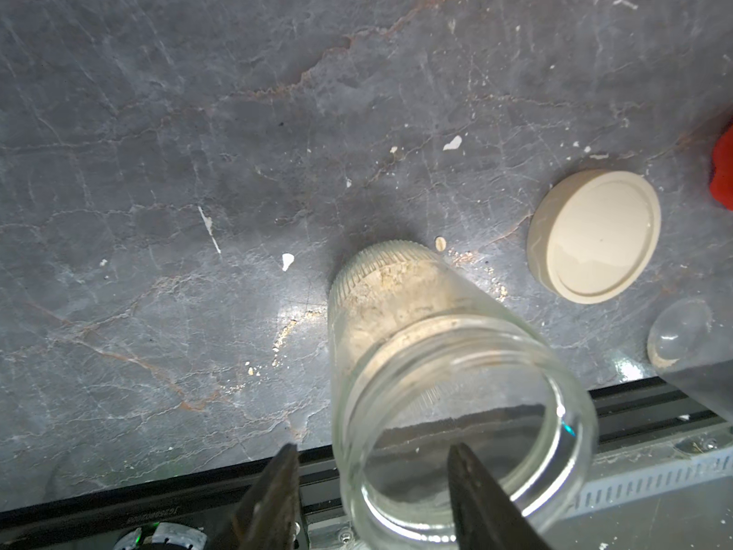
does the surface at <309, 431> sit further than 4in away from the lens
Yep.

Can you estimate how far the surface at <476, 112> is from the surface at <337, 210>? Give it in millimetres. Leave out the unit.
95

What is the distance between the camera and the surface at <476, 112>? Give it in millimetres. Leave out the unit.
175

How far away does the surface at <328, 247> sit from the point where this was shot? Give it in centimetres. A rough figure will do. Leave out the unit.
19

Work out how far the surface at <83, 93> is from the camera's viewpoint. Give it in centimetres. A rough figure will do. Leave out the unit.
15

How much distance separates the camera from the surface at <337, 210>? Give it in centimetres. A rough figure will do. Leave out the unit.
18

